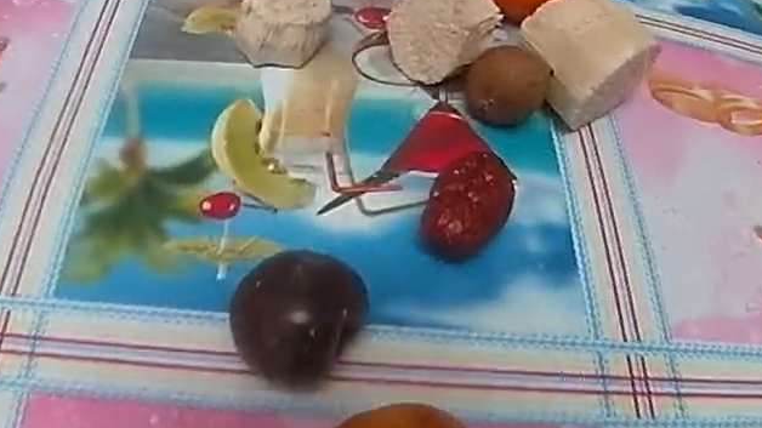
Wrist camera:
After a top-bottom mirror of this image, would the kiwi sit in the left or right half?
right
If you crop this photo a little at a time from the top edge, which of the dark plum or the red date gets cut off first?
the red date
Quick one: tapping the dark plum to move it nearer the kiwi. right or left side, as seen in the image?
left
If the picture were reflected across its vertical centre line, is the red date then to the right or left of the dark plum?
left
